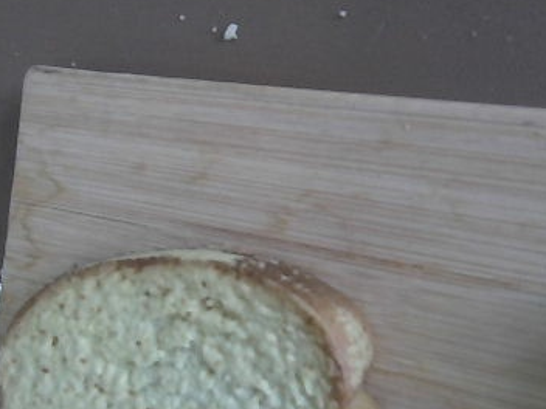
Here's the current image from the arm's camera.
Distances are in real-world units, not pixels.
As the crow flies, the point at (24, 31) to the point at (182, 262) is 5in.
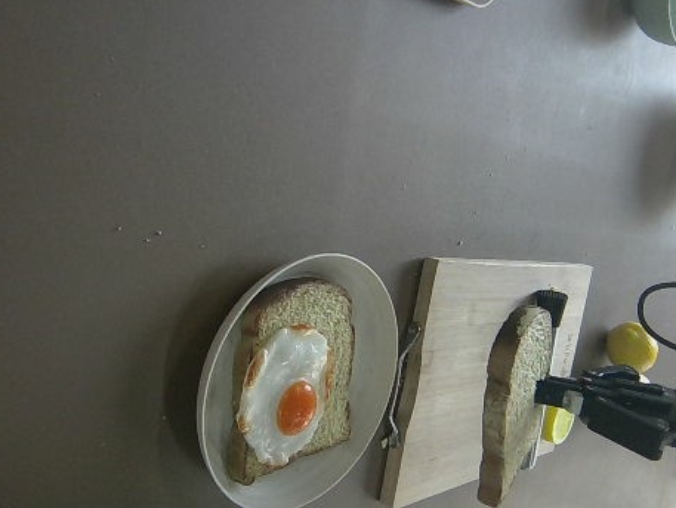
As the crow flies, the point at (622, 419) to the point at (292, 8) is 16in.
